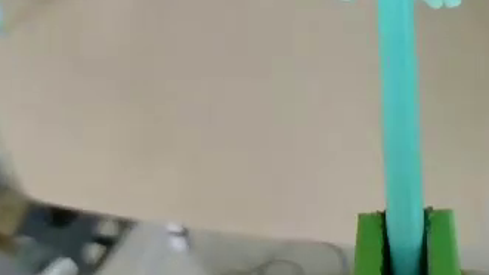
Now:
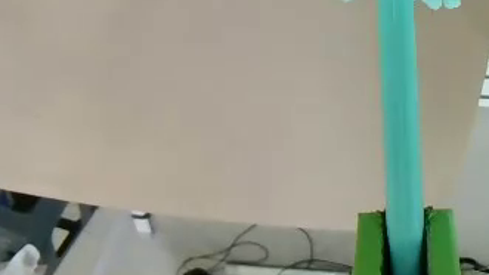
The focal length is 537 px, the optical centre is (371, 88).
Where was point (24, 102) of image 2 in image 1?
[72, 121]
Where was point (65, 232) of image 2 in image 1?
[103, 248]
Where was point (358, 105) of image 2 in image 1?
hidden
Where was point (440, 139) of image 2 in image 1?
[468, 161]
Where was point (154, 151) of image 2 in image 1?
[196, 169]
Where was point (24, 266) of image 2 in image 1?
out of view
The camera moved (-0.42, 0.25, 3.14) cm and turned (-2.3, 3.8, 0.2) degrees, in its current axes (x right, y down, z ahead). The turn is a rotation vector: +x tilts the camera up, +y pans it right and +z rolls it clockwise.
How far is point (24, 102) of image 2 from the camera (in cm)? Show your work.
Same point in image 1: (72, 121)
Lens distortion: too large to triangulate
Estimated depth: about 49.4 cm
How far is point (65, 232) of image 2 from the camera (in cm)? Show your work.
Same point in image 1: (103, 248)
Lens distortion: too large to triangulate
Estimated depth: about 172.3 cm
